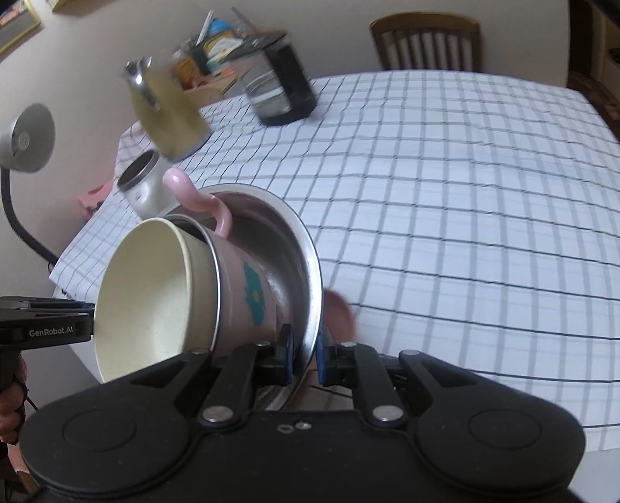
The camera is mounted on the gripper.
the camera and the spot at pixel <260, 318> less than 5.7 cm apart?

no

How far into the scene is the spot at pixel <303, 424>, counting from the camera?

roughly 5.4 cm

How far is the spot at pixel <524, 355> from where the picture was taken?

roughly 20.6 cm

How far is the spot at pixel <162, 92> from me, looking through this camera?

roughly 49.4 cm

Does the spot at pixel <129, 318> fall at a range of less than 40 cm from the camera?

yes

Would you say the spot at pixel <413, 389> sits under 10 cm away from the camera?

yes

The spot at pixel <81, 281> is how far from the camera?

roughly 44.8 cm

